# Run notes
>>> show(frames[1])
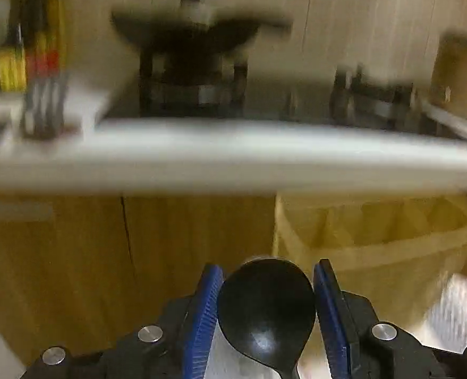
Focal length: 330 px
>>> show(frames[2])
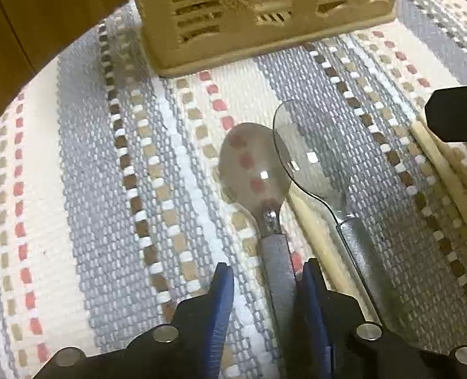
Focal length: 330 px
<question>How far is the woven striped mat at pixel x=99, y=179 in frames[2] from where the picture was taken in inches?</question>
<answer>6.3</answer>
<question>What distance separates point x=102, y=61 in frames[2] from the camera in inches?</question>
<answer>7.9</answer>
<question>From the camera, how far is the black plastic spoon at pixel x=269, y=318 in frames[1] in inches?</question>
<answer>4.4</answer>
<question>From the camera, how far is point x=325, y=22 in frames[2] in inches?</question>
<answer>7.4</answer>
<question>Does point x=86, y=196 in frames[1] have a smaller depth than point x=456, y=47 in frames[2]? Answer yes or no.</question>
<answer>no</answer>
